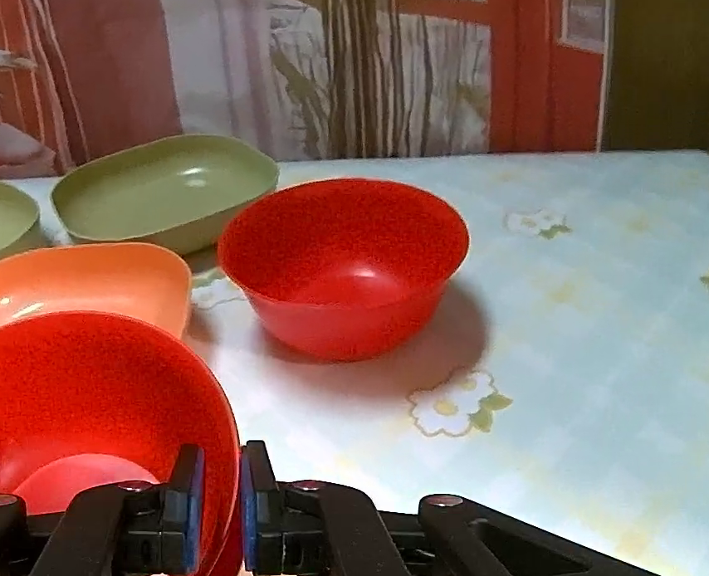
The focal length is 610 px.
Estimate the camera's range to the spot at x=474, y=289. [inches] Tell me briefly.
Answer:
In camera coordinates, the spot at x=474, y=289 has a depth of 13.2 in.
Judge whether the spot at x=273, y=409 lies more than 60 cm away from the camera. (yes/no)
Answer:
No.
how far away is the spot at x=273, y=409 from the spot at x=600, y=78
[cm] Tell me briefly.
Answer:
The spot at x=600, y=78 and the spot at x=273, y=409 sit about 41.5 cm from each other.
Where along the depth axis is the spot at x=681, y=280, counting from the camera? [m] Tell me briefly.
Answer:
From the viewpoint of this photo, the spot at x=681, y=280 is 0.337 m away.
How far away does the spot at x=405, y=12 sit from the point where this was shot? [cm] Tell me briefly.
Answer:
The distance from the camera to the spot at x=405, y=12 is 47.8 cm.
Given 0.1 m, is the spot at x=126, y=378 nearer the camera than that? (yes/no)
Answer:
No.
